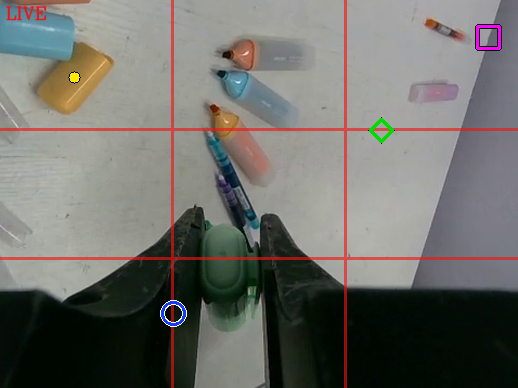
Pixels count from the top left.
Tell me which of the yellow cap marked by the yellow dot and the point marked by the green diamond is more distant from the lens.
the point marked by the green diamond
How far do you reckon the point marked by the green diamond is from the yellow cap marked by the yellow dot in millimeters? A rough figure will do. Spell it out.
four hundred millimetres
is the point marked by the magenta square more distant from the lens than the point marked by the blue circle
yes
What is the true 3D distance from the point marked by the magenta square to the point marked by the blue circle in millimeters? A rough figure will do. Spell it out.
eight hundred nineteen millimetres
